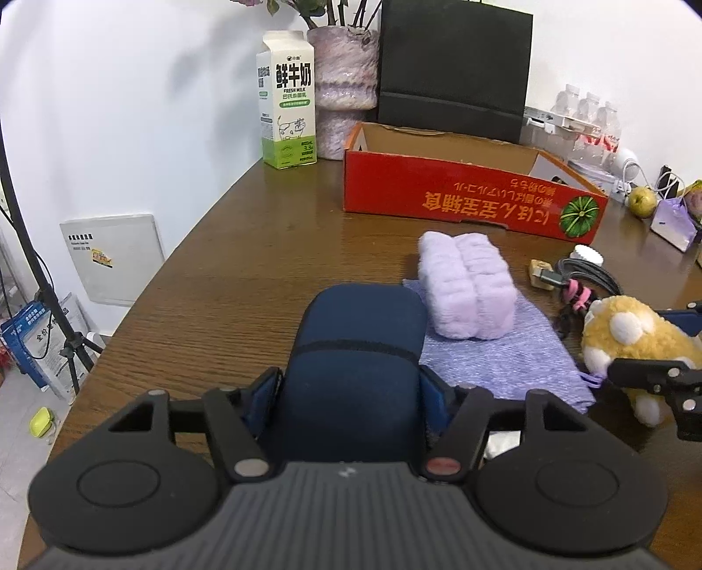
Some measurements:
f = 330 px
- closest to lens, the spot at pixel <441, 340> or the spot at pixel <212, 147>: The spot at pixel <441, 340>
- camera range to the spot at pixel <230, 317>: 21.8 cm
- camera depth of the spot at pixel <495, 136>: 47.4 cm
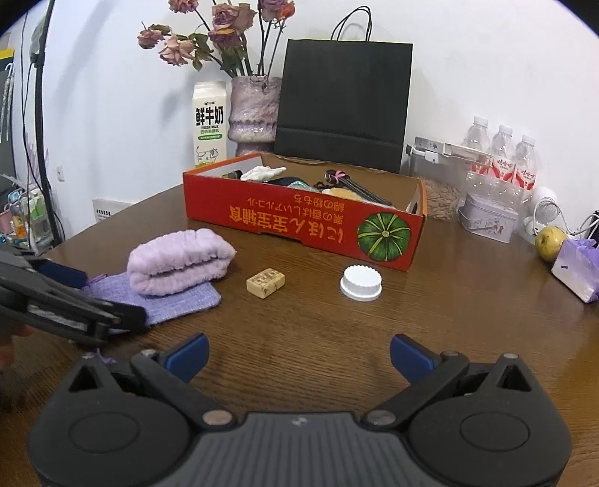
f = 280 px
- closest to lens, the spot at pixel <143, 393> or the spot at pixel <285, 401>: The spot at pixel <143, 393>
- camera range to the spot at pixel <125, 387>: 7.4 cm
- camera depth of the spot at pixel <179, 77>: 60.8 cm
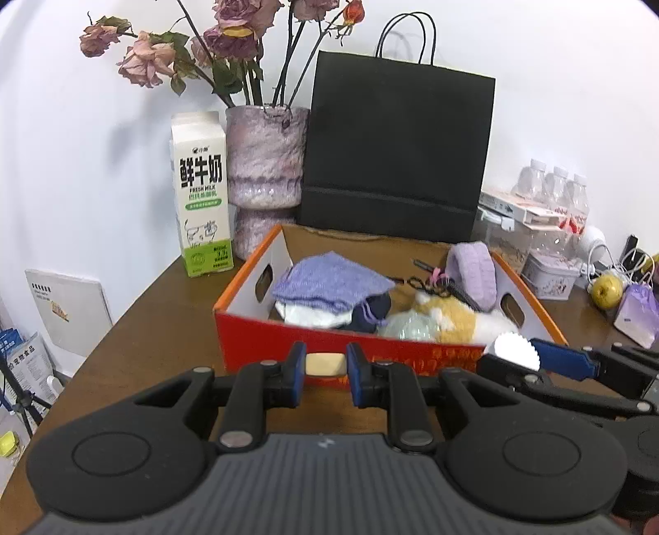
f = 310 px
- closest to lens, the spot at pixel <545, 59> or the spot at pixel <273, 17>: The spot at pixel <273, 17>
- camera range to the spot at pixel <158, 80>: 27.5 cm
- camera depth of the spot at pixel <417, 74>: 33.5 cm
